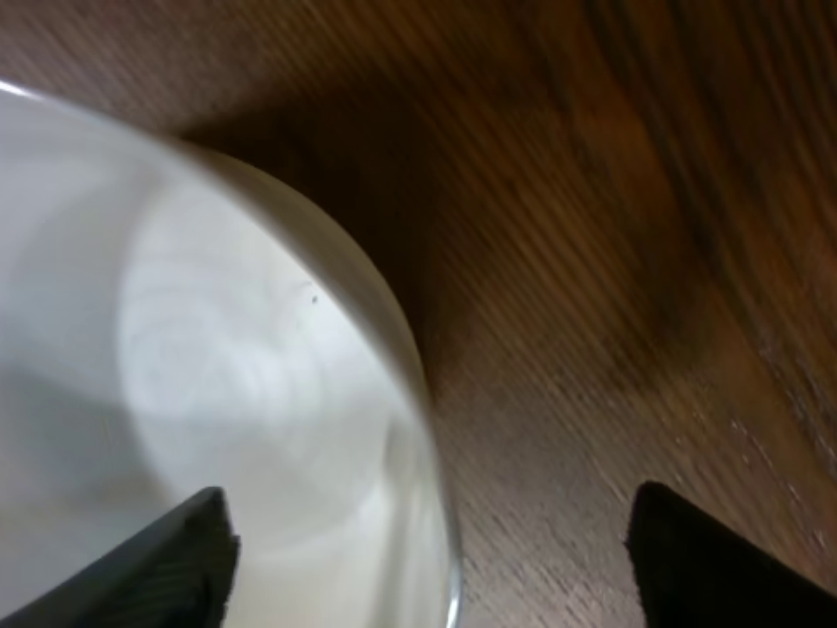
Prompt: In your own frame, how far and which ways do you need to move to touch the white bowl at (147, 348)?
Response: Shift 0.061 m left, 0.014 m up and 0.033 m forward.

